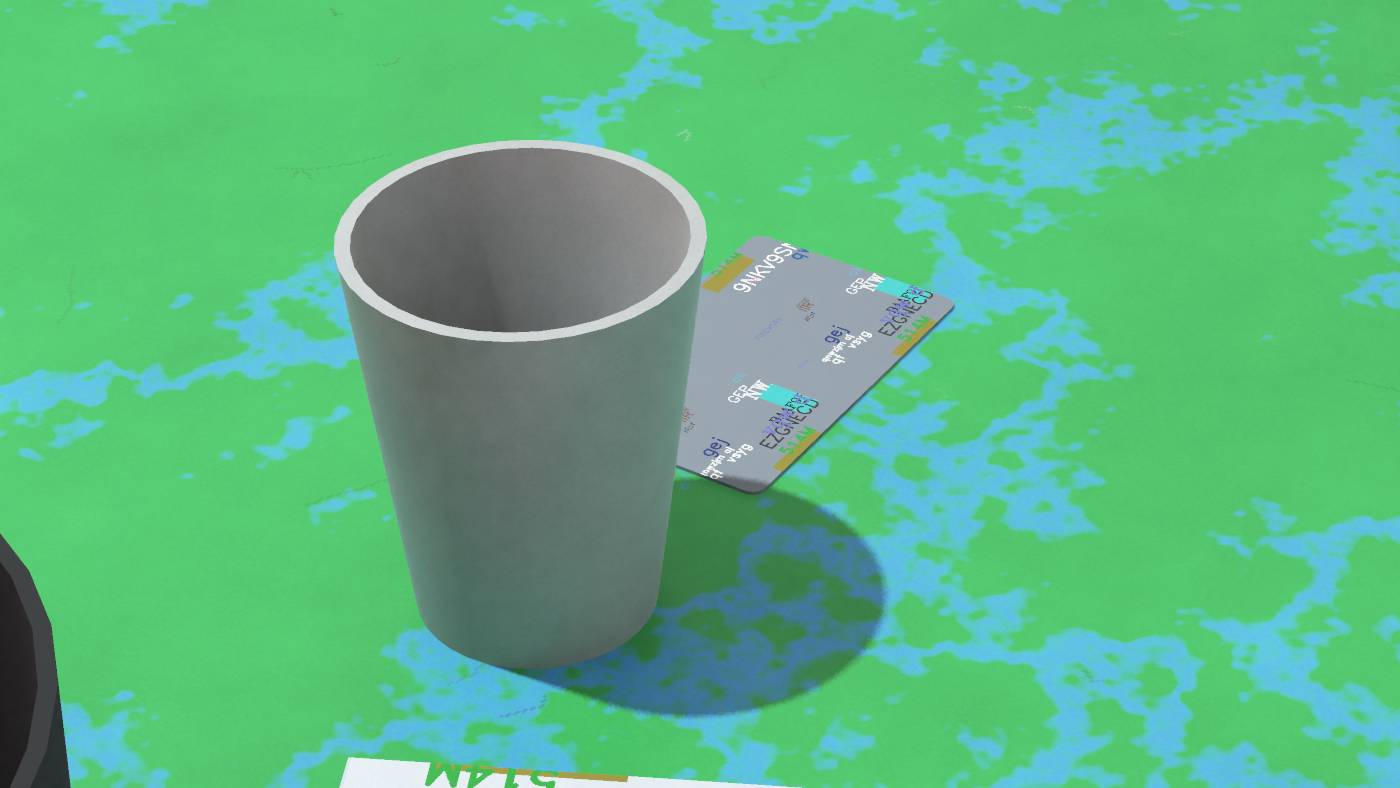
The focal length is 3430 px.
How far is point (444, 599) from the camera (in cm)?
66.9
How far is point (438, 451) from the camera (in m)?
0.639
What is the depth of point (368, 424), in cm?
74.1
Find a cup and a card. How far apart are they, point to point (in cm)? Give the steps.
Cup: pixel (527, 418), depth ≈ 62.8 cm
Card: pixel (788, 356), depth ≈ 75.9 cm
Offset across the image ≈ 5.3 cm
Depth offset = 75.9 − 62.8 = 13.1 cm
Distance = √(offset across the image² + depth offset²) = √(5.3² + 13.1²) = 14.1 cm
